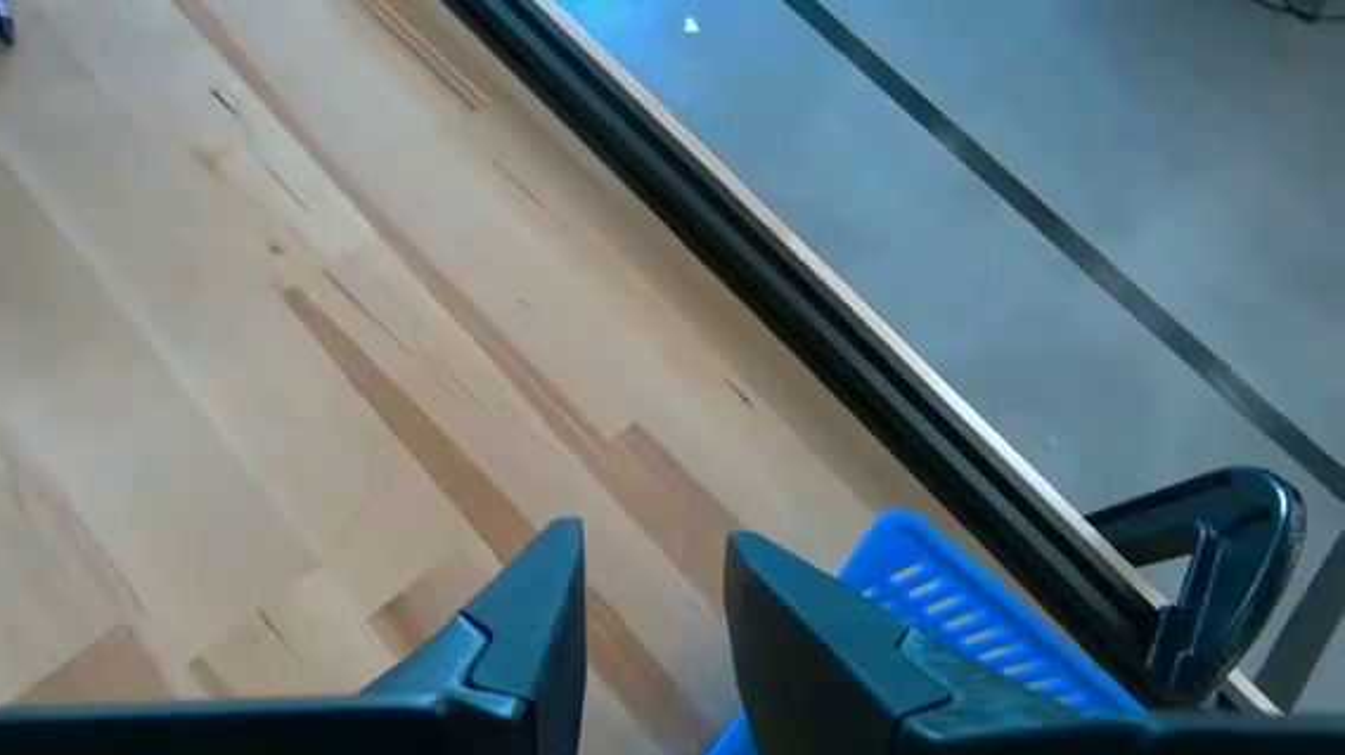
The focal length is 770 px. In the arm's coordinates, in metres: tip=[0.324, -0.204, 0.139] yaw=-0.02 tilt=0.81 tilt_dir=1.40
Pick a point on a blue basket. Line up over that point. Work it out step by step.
Blue basket: pixel (910, 571)
Where the gripper would land: (561, 679)
Gap right in the image ≈ 0.095 m
Gap up in the image ≈ 0.027 m
Image right, in the arm's axes = (cos(yaw), sin(yaw)) = (cos(-0.02), sin(-0.02)) = (1.000, -0.020)
Image up, in the arm's axes = (-sin(yaw), cos(yaw)) = (0.020, 1.000)
Move = gap right × image right + gap up × image up = 0.095 × (1.000, -0.020) + 0.027 × (0.020, 1.000) = (0.096, 0.025) m
New position = tip + move = (0.324, -0.204) + (0.096, 0.025) = (0.420, -0.179) m
Length of the move = √(0.096² + 0.025²) = 0.099 m
Lined up before moving (within 0.02 m)? 0.099 ≥ 0.02, so no
